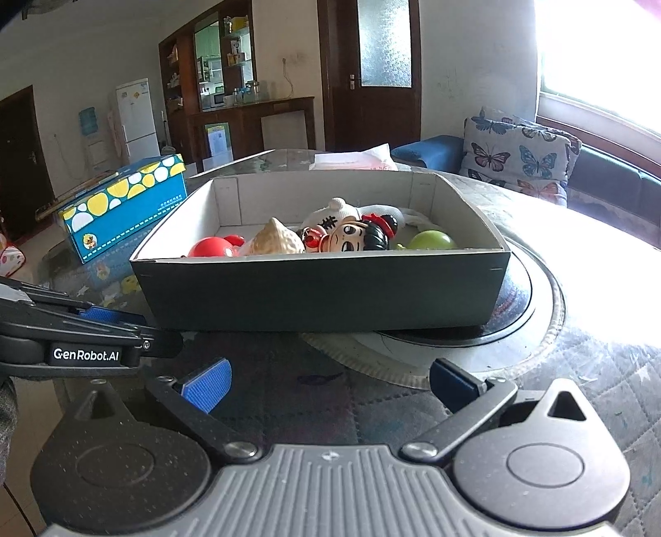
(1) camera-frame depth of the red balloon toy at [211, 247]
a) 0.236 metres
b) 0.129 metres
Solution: a) 0.236 metres
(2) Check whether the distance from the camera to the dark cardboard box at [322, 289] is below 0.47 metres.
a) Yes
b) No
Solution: a) Yes
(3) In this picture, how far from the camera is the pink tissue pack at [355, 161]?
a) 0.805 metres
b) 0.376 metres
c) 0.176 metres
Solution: b) 0.376 metres
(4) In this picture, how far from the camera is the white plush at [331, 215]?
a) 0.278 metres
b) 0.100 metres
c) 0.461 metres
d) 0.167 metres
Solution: a) 0.278 metres
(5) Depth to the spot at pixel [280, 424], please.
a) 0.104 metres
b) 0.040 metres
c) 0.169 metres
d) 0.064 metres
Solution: c) 0.169 metres
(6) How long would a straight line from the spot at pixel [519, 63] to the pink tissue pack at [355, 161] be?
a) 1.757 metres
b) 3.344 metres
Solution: a) 1.757 metres
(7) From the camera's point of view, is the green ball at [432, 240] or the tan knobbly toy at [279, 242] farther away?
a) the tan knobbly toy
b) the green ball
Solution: b) the green ball
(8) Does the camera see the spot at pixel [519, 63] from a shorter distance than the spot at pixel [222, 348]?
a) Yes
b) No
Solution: b) No
